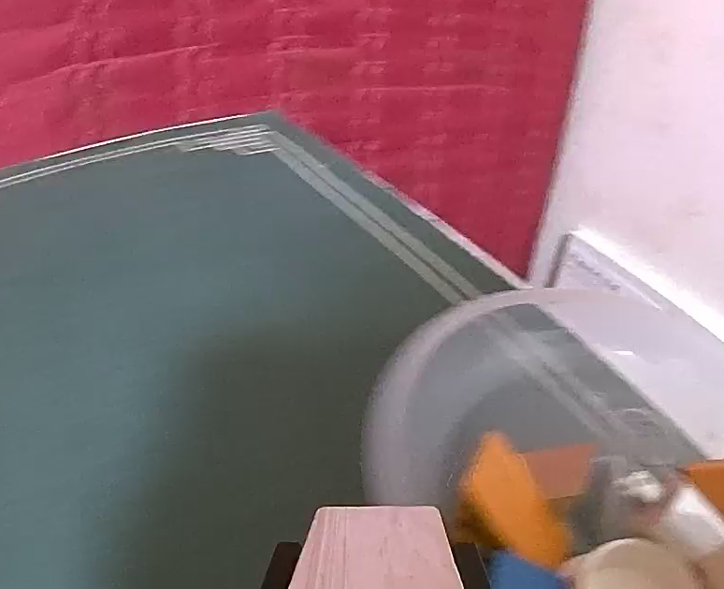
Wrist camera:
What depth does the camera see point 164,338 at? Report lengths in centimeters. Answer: Approx. 27.9 centimeters
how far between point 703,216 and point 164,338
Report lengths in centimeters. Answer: Approx. 74.9 centimeters
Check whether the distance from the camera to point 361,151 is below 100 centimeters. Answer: Yes
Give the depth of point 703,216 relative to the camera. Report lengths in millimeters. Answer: Approx. 724 millimeters
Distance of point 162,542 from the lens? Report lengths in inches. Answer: Approx. 7.3 inches
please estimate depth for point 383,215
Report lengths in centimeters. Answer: Approx. 40.6 centimeters
